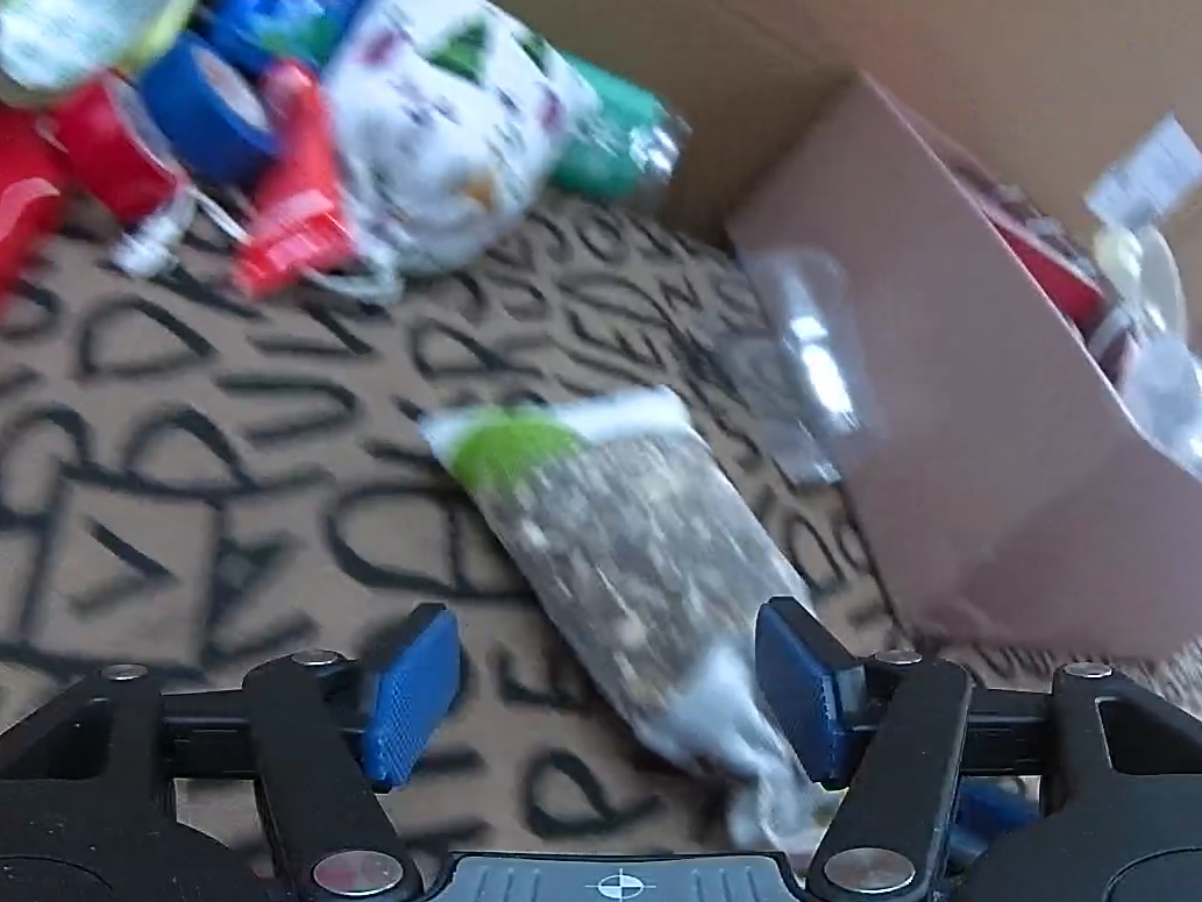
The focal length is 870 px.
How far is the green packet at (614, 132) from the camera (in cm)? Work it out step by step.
True size ≈ 5.9 cm
Opposite edges: (596, 201), (629, 81)
Apparent size = sqrt((629 - 596)^2 + (201 - 81)^2) = 124 px
Depth = focal length * true size / apparent size = 870 * 5.9 / 124 = 41.4 cm
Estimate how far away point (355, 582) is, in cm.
19.9
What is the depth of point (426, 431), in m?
0.247
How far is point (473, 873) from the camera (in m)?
0.060
